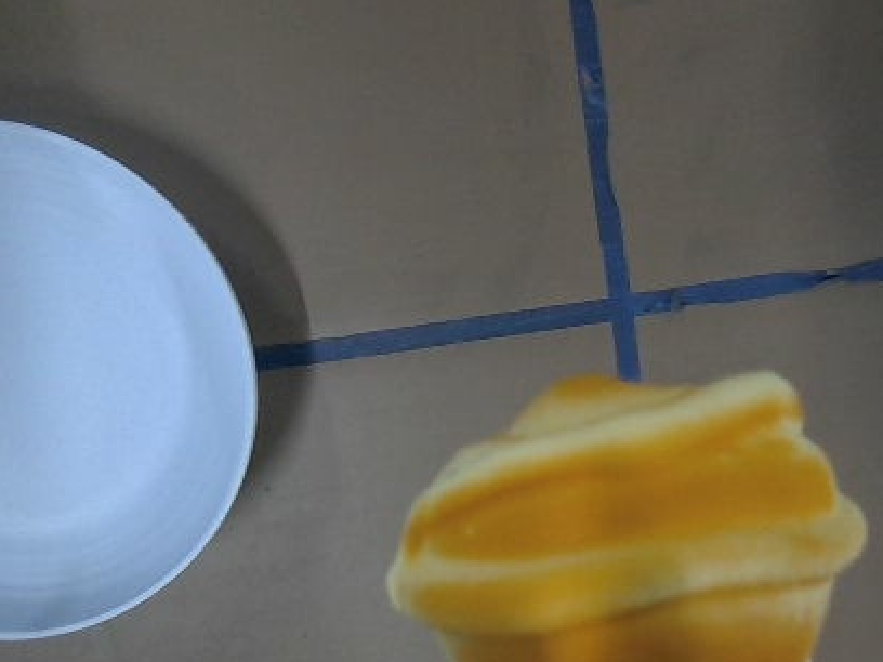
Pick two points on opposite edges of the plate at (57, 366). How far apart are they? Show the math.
True size ≈ 20.1 cm
Edge pixels: (57, 135), (57, 632)
Apparent size = 632 - 135 = 497 px
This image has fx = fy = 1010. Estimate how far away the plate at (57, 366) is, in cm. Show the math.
Depth = focal length × true size / apparent size = 1010 × 20.1 / 497 = 40.8 cm
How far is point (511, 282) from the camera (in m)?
0.424
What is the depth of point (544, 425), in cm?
13.3
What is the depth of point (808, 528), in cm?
12.6
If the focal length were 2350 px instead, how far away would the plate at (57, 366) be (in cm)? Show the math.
Depth = focal length × true size / apparent size = 2350 × 20.1 / 497 = 95.0 cm
